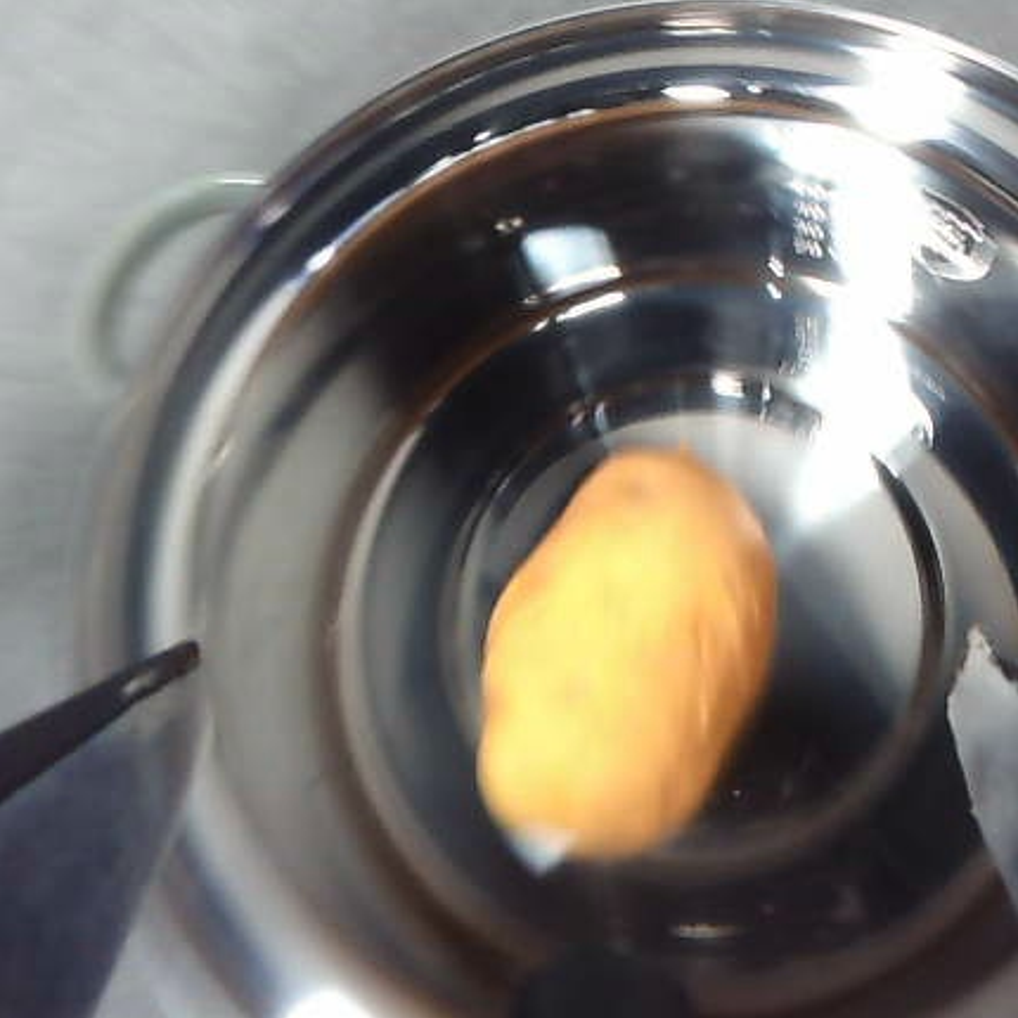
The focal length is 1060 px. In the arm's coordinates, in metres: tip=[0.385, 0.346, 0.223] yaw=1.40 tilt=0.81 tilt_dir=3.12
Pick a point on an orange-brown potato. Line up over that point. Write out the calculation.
Orange-brown potato: at (626, 647)
Where the gripper would land: (648, 781)
Gap right in the picture ≈ -0.004 m
Gap up in the picture ≈ 0.027 m
Picture right, in the arm's axes = (cos(yaw), sin(yaw)) = (cos(1.40), sin(1.40)) = (0.170, 0.985)
Picture up, in the arm's axes = (-sin(yaw), cos(yaw)) = (-0.985, 0.170)
Move = gap right × picture right + gap up × picture up = -0.004 × (0.170, 0.985) + 0.027 × (-0.985, 0.170) = (-0.027, 0.001) m
Goal = tip + move = (0.385, 0.346) + (-0.027, 0.001) = (0.358, 0.347) m
Distance to move = √((-0.027)² + 0.001²) = 0.027 m
Lined up before the move (within 0.02 m)? 0.027 ≥ 0.02, so no
